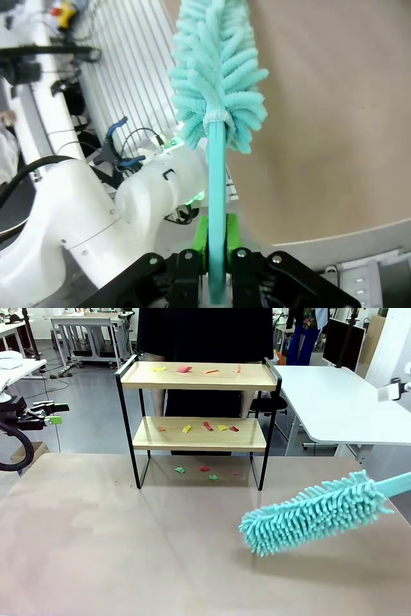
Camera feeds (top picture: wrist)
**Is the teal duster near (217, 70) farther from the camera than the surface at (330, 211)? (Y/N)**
N

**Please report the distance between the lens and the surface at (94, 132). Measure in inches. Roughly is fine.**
31 inches

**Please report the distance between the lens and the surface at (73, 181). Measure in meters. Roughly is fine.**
0.31 meters

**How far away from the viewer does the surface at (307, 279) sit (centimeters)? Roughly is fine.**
8 centimeters

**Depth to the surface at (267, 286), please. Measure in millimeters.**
95 millimeters

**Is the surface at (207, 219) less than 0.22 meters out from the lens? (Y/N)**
Y

